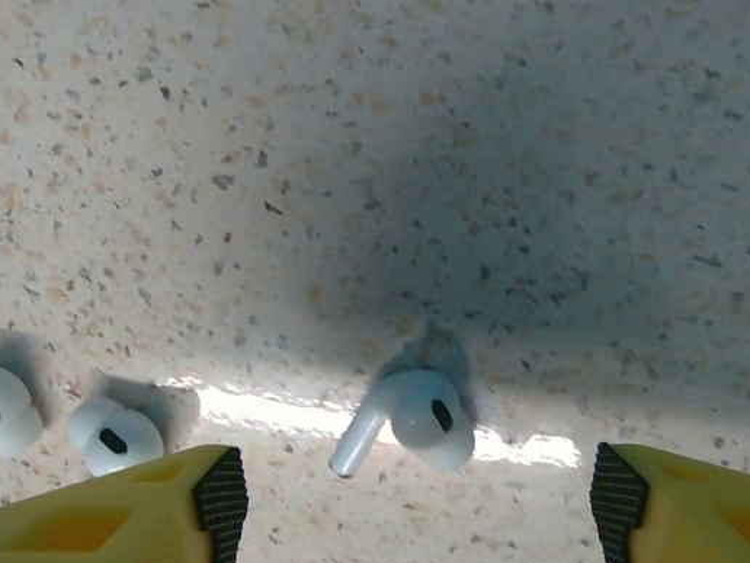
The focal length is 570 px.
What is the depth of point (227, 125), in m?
0.115
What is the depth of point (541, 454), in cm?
12.0
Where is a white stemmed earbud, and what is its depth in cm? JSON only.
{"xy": [114, 437], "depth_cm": 12.1}
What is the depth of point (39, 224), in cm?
12.6
